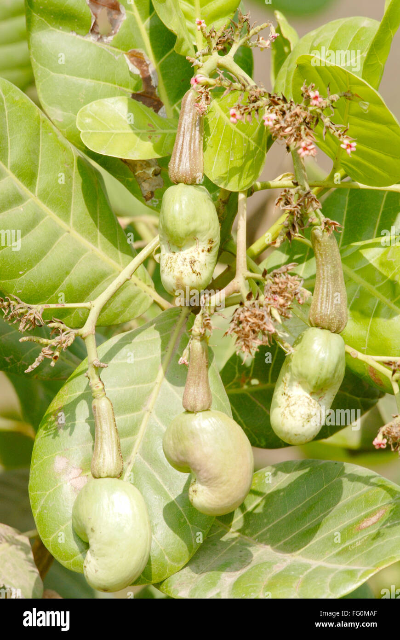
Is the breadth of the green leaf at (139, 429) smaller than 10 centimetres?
Yes
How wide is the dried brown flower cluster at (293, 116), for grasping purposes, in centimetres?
2.2
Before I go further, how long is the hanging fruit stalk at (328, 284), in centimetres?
3.3
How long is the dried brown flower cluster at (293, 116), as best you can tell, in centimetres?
4.4
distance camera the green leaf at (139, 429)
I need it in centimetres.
33.8
